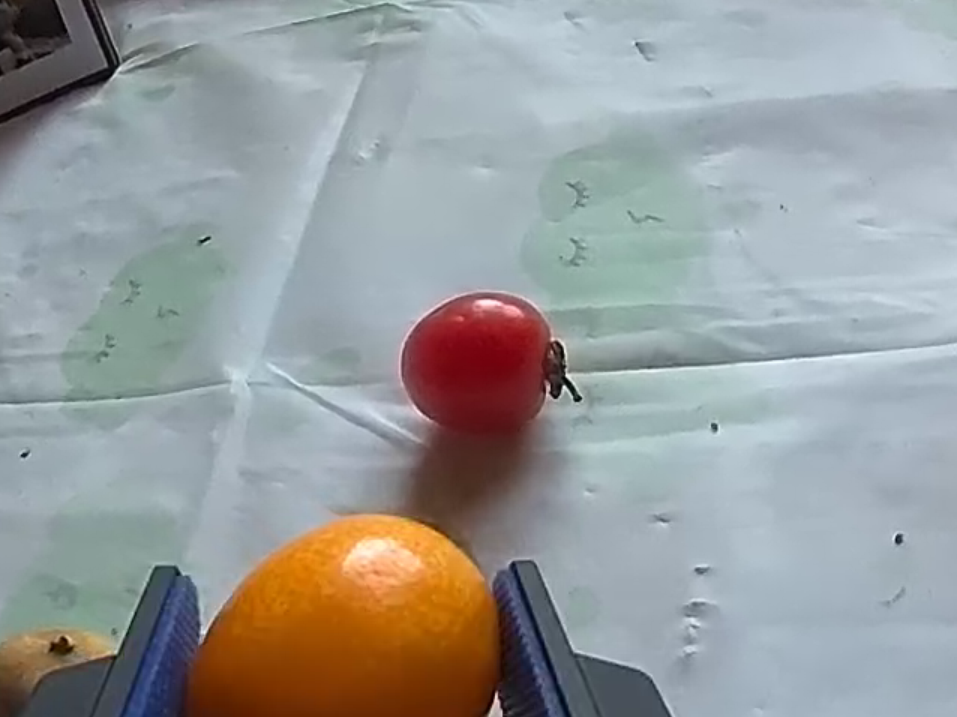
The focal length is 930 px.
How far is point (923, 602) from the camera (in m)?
0.124
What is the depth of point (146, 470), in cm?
20.3
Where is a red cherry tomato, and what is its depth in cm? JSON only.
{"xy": [482, 362], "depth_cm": 16.8}
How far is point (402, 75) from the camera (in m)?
0.293
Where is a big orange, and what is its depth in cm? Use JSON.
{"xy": [339, 687], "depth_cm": 9.8}
